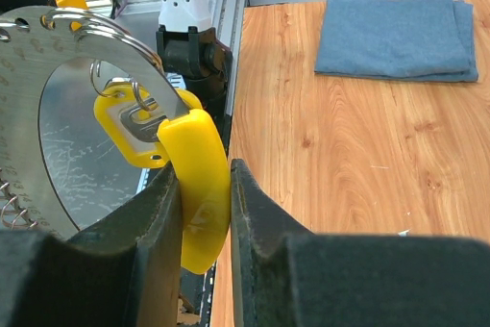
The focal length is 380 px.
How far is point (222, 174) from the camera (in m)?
0.111
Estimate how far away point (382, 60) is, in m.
0.603
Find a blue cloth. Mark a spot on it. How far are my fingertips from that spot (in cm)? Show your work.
Where the fingertips would meet: at (208, 168), depth ≈ 14.9 cm
Blue cloth: at (418, 38), depth ≈ 61.2 cm
Ahead = object depth - fingertip depth = 61.2 - 14.9 = 46.3 cm
Right of the fingertips ≈ 32.6 cm
Down from the fingertips ≈ -15.1 cm
Total distance = √(ahead² + right² + down²) = √(46.3² + 32.6² + (-15.1)²) = 58.6 cm
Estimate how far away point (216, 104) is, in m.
0.609
